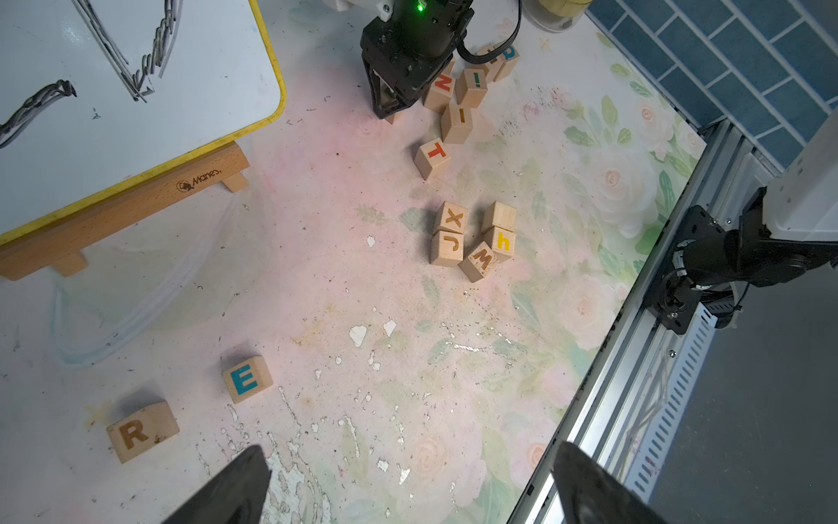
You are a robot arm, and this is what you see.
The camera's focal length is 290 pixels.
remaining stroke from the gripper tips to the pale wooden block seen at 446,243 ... 0.24 m
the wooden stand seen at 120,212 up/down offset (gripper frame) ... up: 0.03 m
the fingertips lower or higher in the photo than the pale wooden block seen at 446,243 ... lower
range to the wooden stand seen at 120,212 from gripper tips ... 0.29 m
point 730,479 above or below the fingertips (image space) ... below
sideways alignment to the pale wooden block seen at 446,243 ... right: 0.04 m
